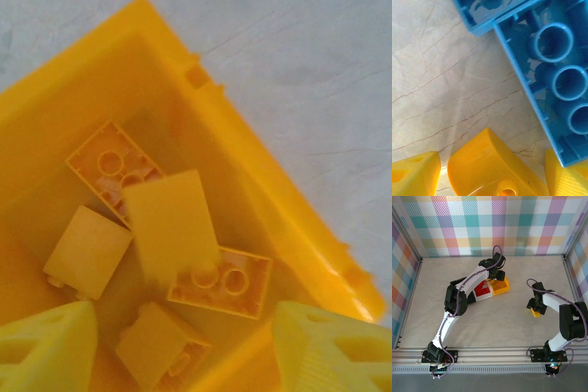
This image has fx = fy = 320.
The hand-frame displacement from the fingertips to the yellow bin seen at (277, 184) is 0.03 meters to the right, 0.03 meters up and 0.04 meters forward.
